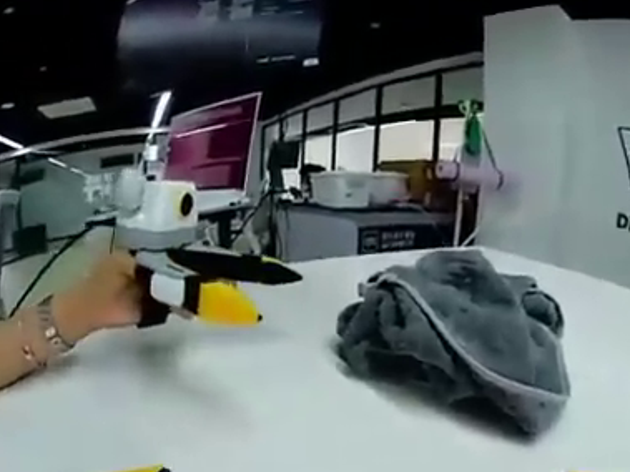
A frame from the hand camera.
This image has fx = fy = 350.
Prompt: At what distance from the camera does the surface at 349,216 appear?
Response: approximately 7.2 feet

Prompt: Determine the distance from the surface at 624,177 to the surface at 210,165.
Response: approximately 8.2 feet

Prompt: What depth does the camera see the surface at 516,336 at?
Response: approximately 0.8 feet

